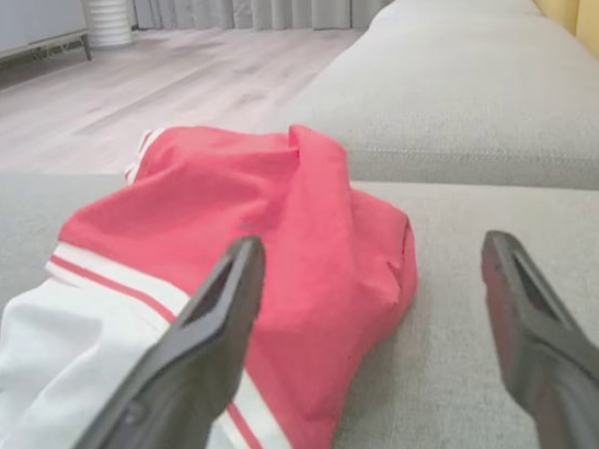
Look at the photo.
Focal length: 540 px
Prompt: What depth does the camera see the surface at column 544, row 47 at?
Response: 101.0 centimetres

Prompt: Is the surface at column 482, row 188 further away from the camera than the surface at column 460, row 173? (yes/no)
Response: no

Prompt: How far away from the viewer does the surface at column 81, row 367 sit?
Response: 22.0 centimetres

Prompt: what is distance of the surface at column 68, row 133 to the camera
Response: 193.9 centimetres

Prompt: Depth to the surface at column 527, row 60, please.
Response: 90.0 centimetres

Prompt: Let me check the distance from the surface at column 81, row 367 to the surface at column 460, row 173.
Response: 51.6 centimetres

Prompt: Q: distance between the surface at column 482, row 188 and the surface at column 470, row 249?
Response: 11.5 centimetres

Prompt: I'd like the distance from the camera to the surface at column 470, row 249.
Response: 34.4 centimetres

